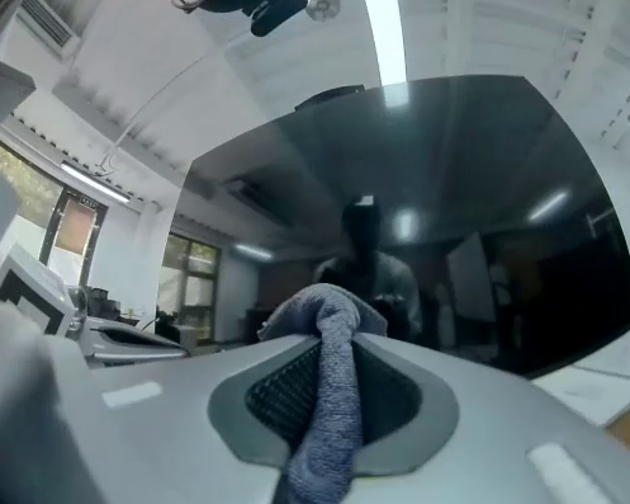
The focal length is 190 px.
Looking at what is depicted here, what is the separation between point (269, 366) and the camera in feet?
0.227

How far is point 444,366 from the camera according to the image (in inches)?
2.29

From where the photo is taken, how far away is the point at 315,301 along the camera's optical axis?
105 millimetres

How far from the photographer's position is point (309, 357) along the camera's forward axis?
9.2 centimetres

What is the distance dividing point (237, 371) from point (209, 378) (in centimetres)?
1.0

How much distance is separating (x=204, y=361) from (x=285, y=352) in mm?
34

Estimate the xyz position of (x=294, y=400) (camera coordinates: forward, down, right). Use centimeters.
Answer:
(7.7, 6.7, -1.1)

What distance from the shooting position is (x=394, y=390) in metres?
0.063

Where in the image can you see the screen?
(469, 210)

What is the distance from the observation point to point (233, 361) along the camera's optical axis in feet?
0.227

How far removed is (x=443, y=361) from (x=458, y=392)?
0.024m

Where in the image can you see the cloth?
(331, 413)

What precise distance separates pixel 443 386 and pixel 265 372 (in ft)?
0.200

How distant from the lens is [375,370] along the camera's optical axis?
0.251 ft

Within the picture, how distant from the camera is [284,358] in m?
0.076

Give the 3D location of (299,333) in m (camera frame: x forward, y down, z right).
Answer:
(0.107, 0.046, -0.009)
